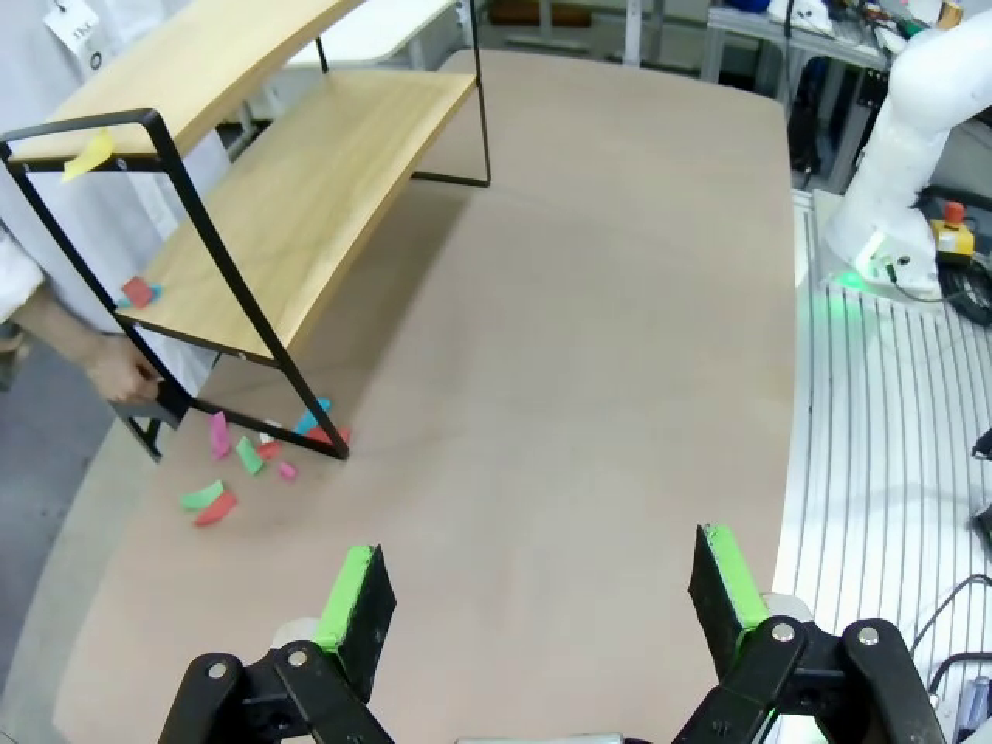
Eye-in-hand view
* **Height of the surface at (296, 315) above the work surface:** 16.0cm
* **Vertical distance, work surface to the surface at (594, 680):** 0.0cm
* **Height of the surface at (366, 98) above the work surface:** 16.2cm
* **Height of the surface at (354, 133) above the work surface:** 16.2cm
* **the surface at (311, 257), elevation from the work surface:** 16.0cm
